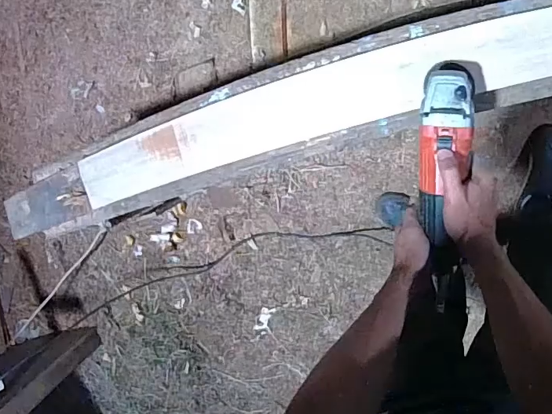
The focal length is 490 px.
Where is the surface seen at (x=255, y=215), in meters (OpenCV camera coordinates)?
(-0.055, 0.022, 1.312)

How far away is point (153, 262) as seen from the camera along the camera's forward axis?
4.860 ft

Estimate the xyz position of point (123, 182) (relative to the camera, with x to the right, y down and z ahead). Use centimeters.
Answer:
(-27.2, -4.0, 82.7)

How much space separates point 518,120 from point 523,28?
0.64m

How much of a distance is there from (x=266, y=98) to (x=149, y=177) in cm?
24.9

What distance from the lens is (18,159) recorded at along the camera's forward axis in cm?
158.3

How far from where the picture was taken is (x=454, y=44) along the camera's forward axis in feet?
1.89

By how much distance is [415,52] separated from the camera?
59.6 centimetres

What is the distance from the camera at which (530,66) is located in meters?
0.55

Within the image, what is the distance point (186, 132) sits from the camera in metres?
0.76

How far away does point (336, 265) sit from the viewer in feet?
4.33

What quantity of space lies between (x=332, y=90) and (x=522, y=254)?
0.67 m

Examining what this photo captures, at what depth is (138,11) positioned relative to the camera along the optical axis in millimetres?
1278

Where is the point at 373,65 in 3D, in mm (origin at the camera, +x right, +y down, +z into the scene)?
(127, -192, 631)

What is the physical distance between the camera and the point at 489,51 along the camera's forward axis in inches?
21.97
